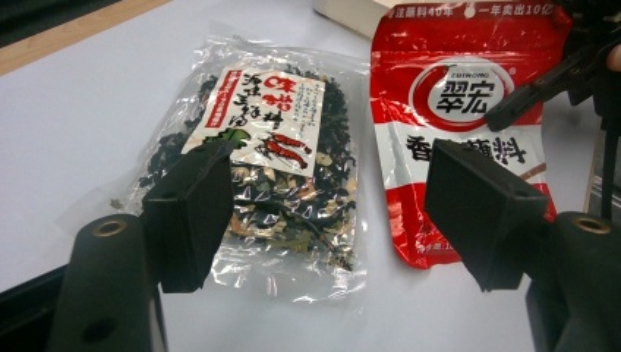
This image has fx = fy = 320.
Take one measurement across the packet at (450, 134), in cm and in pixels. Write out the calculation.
Physical size ~ 15.3 cm
Edge pixels: (376, 136), (538, 132)
Size in the image = sqrt((538 - 376)**2 + (136 - 132)**2) = 162 px
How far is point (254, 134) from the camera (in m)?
0.253
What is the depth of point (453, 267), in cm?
23.6
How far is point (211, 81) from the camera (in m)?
0.297
